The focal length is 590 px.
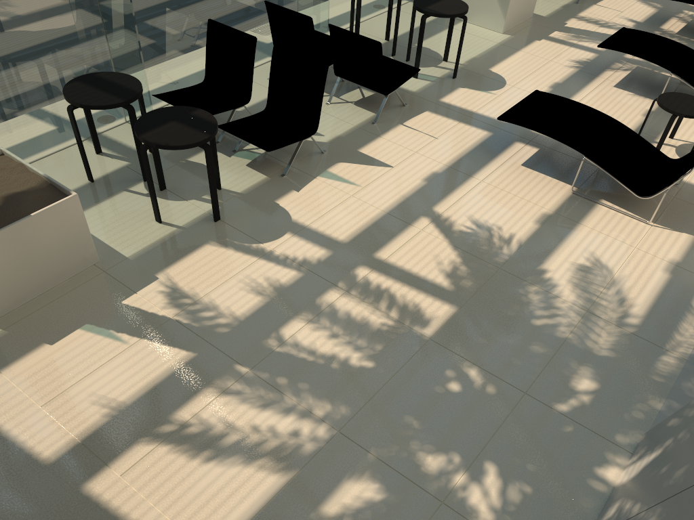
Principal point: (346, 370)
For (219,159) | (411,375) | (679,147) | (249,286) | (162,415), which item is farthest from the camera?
(679,147)

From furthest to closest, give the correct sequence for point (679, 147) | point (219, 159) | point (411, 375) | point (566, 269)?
1. point (679, 147)
2. point (219, 159)
3. point (566, 269)
4. point (411, 375)

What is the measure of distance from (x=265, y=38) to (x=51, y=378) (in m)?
5.48

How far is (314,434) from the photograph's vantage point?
392 centimetres

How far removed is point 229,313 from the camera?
462 centimetres

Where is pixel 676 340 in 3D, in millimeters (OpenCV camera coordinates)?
(2628, -236, 4709)

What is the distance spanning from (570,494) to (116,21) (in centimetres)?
572

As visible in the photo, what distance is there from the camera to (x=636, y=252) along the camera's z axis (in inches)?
214

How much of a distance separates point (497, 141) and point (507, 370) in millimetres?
3462

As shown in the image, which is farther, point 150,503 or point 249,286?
point 249,286

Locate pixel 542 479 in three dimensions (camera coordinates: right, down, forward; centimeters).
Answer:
(126, 71, 379)

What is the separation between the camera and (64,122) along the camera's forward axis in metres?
5.89

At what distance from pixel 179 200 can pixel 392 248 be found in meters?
2.07

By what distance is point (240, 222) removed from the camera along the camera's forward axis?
5392 millimetres

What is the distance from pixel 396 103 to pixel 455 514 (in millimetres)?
5380

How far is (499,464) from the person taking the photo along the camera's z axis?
3853 millimetres

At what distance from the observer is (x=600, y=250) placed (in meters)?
5.42

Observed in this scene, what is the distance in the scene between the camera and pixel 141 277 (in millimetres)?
4832

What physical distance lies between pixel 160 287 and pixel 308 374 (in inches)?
59.1

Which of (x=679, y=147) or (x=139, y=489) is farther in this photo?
(x=679, y=147)

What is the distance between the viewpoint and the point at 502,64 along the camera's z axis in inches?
317

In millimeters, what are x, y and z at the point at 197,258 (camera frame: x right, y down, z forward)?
(-1270, -943, 5023)

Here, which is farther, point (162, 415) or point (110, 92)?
point (110, 92)
